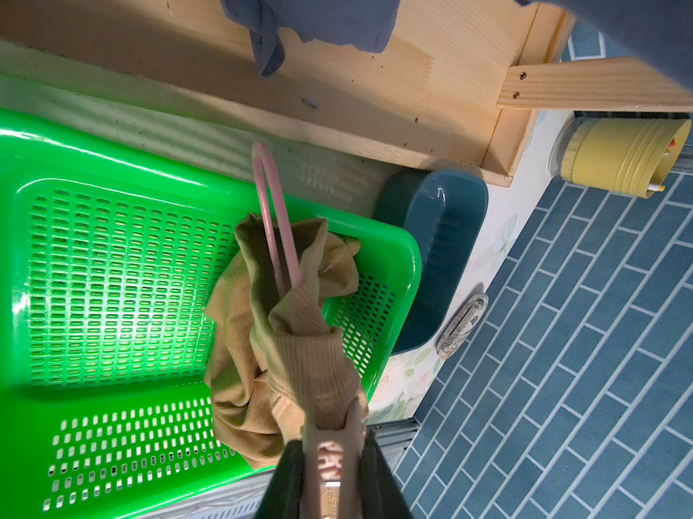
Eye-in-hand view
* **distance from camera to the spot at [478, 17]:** 358 mm
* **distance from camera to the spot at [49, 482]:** 200 mm
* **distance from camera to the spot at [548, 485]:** 590 mm
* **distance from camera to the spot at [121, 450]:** 239 mm
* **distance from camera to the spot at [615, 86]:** 339 mm
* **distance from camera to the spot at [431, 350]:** 657 mm
